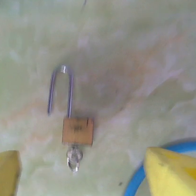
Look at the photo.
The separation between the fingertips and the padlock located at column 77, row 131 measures 3 inches.
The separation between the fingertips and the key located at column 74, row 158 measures 4 inches.
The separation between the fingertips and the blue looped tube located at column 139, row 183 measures 4 inches.
